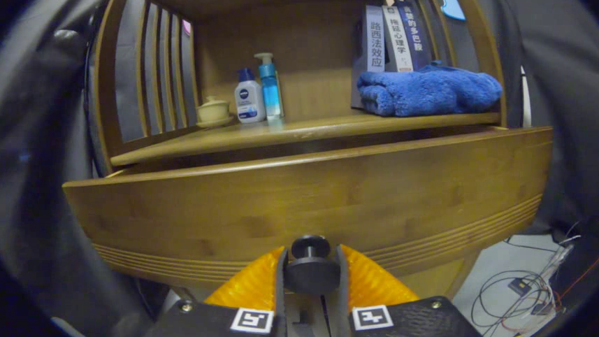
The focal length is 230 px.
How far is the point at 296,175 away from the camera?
165 millimetres

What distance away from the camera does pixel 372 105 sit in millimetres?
286

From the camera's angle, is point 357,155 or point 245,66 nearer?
point 357,155

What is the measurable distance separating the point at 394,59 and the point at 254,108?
317mm

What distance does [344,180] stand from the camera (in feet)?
0.539

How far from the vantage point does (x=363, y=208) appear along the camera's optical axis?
0.556 feet

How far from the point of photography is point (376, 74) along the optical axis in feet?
0.920

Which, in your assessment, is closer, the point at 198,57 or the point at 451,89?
the point at 451,89

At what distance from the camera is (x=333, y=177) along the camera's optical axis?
16.4cm

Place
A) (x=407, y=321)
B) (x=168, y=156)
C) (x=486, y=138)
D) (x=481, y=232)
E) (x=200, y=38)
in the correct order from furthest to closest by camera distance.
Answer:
(x=200, y=38), (x=168, y=156), (x=481, y=232), (x=486, y=138), (x=407, y=321)

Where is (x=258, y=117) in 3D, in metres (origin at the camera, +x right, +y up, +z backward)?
(-0.093, 0.130, -0.492)

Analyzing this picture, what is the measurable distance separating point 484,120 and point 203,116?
0.530 metres

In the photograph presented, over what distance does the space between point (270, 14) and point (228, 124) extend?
0.369m

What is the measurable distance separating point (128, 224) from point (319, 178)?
201 mm

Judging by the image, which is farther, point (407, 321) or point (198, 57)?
point (198, 57)

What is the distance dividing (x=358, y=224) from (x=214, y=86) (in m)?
0.561

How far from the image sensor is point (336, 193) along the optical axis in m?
0.167

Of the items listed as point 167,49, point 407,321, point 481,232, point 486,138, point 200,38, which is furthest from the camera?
point 200,38

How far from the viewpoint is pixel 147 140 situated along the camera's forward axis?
0.333 m

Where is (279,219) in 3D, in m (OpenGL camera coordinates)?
(-0.015, -0.045, -0.172)

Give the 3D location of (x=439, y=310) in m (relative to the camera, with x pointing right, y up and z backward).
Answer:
(0.053, -0.064, -0.059)

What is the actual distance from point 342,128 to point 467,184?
0.137 m

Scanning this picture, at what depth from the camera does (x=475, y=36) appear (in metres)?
0.194
